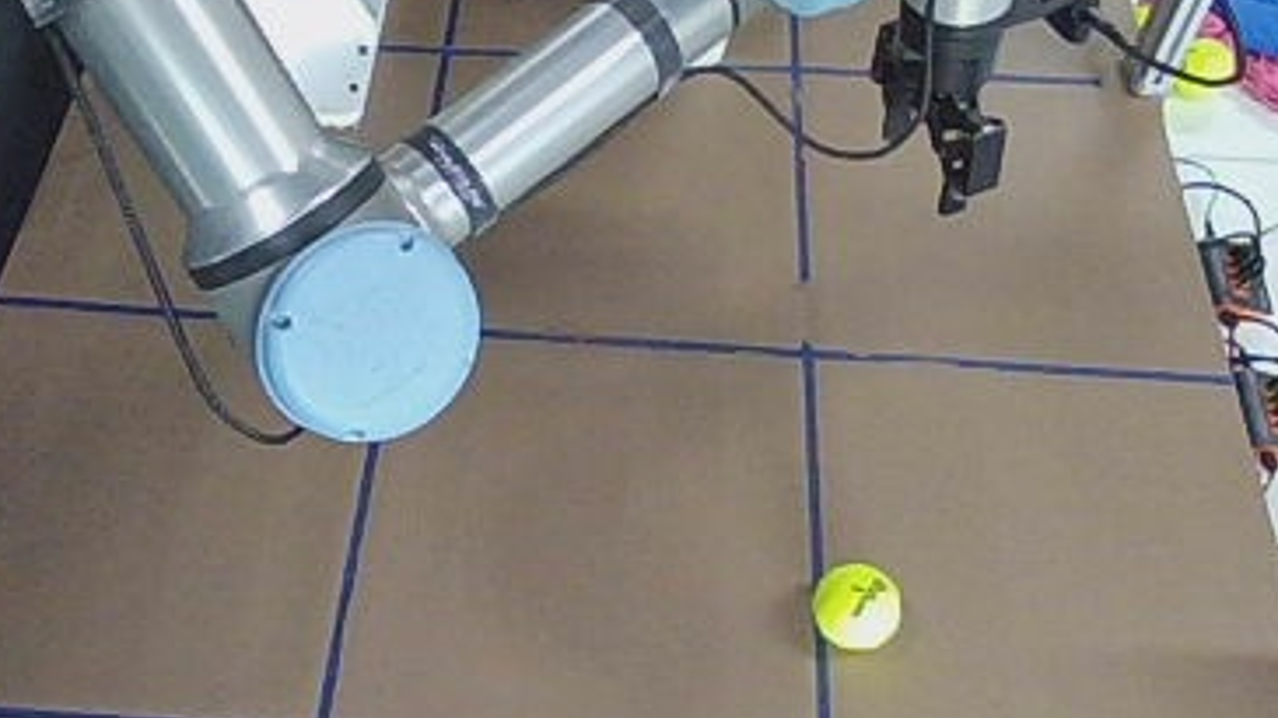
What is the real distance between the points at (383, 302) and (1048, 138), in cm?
100.7
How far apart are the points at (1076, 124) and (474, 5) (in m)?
0.693
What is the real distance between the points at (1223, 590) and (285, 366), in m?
0.850
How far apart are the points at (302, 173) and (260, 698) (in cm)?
54.5
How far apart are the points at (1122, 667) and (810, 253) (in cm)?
48.6
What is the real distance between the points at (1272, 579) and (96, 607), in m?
0.996
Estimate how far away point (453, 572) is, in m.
1.102
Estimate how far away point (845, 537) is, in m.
1.122
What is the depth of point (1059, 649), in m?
1.064
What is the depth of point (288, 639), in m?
1.069
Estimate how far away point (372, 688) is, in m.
1.045
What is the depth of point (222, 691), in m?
1.041
